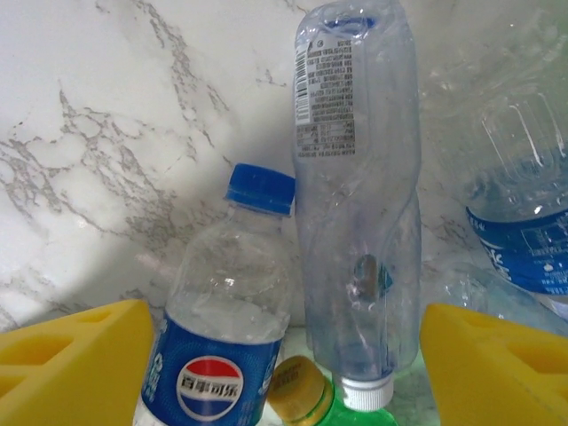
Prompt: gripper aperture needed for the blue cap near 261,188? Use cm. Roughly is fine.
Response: 2

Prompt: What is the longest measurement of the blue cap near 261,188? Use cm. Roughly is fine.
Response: 3

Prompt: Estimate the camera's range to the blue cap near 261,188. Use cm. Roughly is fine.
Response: 15

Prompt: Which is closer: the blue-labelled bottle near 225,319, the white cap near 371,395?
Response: blue-labelled bottle

